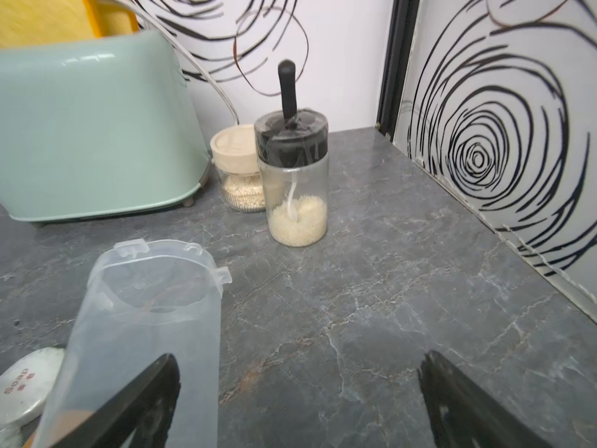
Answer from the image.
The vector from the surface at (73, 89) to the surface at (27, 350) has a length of 202 mm.
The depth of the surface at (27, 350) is 195 mm.
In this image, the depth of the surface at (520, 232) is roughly 290 mm.
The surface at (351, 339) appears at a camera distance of 186 mm.
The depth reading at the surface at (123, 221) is 305 mm.
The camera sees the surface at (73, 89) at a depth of 216 mm.
